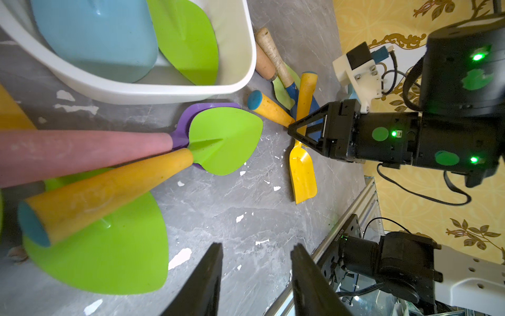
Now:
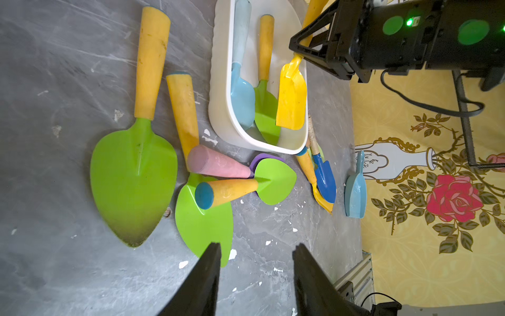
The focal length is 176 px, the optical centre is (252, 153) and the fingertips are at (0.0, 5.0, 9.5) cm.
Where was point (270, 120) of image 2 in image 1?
[195, 47]
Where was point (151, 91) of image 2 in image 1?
out of view
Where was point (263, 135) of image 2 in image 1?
[185, 74]
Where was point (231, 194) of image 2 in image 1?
[115, 196]
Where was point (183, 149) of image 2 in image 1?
out of view
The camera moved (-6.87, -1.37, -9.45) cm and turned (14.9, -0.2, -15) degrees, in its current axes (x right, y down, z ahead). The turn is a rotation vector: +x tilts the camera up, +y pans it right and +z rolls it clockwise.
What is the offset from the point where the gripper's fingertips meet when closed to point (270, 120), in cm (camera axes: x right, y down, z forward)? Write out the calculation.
In image 1: (195, 47)
Lens distortion: small
Without the rotation = (195, 47) rotated by (-14.9, 0.2, 15) degrees = (223, 92)
Parallax in x = 223 - 270 = -47 px
Pixels from centre = 223 - 252 = -29 px
Depth = (focal length * move right - pixels from centre * move ahead) / parallax = (176 * (-6.87) - (-29) * (-9.45)) / (-47) = (-1209.12 - 274.05) / (-47) = -1483.17 / (-47) = 31.6 cm
Right of the camera: about 3.3 cm
Down from the camera: about -5.5 cm
From the fingertips = (right, down, depth) - fingertips = (3.3, -5.5, 31.6) - (0.0, 5.0, 9.5) = (3.3, -10.5, 22.1) cm
Would closing now pinch that exact spot? no
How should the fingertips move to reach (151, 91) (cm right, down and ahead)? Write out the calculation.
In image 1: out of view, so can't triangulate
Estimated depth: about 17.8 cm
Right of the camera: about -10.2 cm
Down from the camera: about -5.9 cm
From the fingertips = (right, down, depth) - fingertips = (-10.2, -5.9, 17.8) - (0.0, 5.0, 9.5) = (-10.2, -10.9, 8.3) cm
Would closing now pinch that exact spot? no
